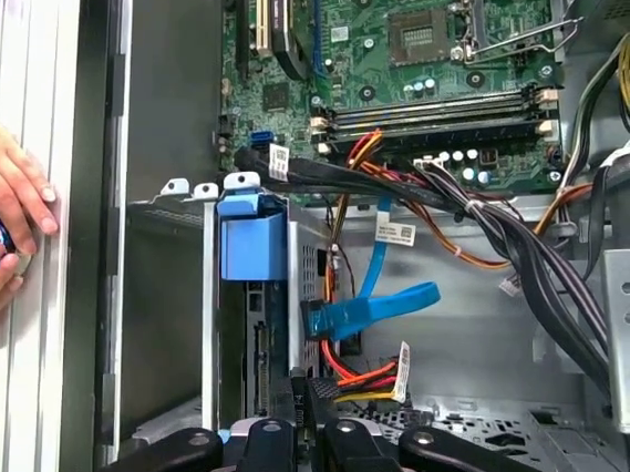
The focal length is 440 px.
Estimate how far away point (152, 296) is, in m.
0.254
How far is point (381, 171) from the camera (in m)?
0.271
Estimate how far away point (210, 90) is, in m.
0.345
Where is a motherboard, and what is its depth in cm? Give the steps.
Position in the image: (429, 52)
Endpoints: (223, 66), (561, 77)
Apparent span = √((561 − 223)² + (77 − 66)²) = 338 px
Physical span ≈ 25.0 cm
Depth = focal length × physical span / apparent span = 440 × 25.0 / 338 = 32.5 cm
